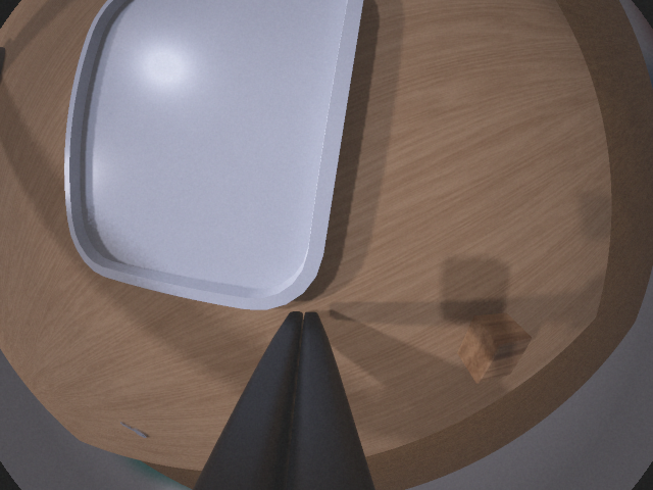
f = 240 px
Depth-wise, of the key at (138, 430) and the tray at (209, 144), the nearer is the tray.
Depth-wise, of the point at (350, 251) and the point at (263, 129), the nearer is the point at (263, 129).
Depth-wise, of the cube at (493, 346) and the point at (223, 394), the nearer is the cube at (493, 346).
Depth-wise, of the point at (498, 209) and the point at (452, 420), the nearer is the point at (498, 209).
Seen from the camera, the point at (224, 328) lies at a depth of 5 inches.
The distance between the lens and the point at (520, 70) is 3 inches.
